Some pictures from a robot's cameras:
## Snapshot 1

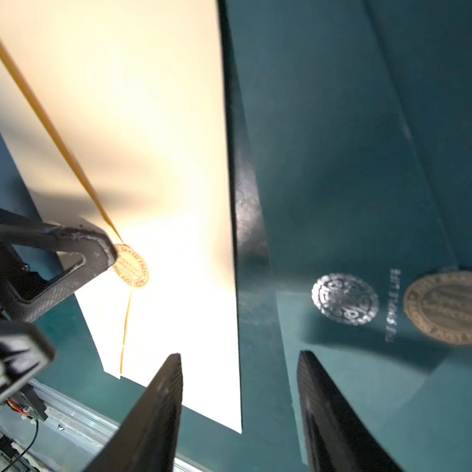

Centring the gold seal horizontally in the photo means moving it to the right.
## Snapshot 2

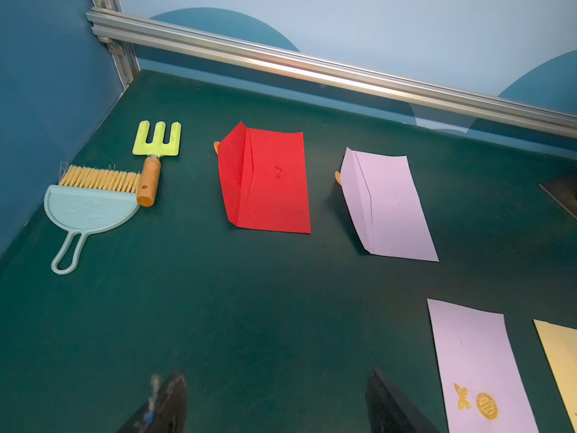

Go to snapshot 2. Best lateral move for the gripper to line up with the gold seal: right.
